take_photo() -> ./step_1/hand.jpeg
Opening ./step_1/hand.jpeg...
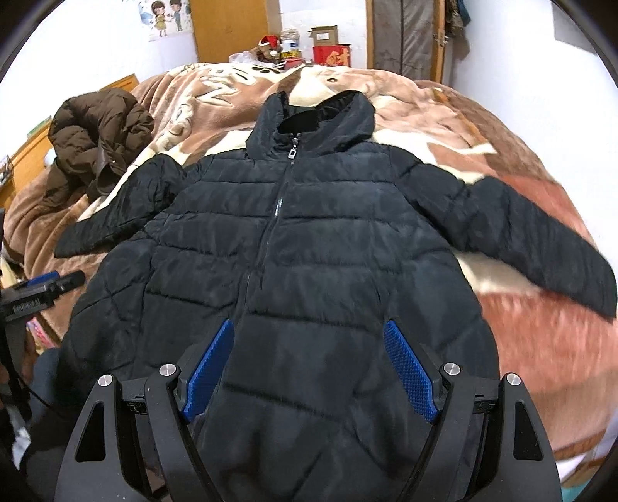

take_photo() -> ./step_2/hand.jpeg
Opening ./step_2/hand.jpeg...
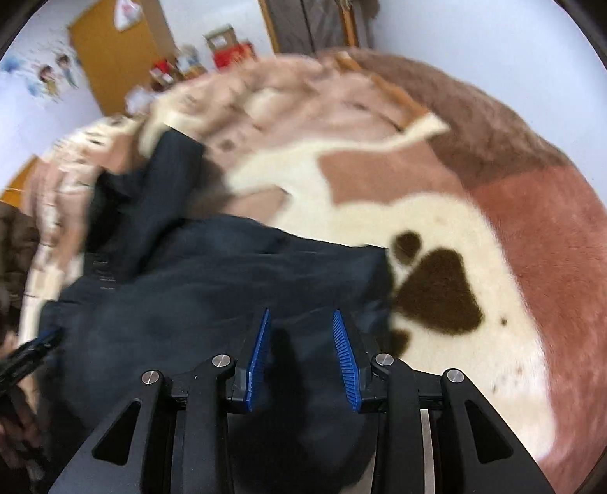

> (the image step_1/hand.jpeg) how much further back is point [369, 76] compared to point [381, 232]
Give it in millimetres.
~334 millimeters
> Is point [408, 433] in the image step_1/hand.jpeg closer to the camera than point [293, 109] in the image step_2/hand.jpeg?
yes
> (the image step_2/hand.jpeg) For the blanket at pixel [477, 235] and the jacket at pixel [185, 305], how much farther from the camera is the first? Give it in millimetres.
~30 millimeters
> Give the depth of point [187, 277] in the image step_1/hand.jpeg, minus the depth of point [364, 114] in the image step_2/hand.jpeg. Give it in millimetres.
-105 millimeters
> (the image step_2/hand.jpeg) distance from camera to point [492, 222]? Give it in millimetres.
~165 millimeters
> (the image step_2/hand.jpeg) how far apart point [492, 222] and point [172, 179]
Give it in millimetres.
~316 millimeters
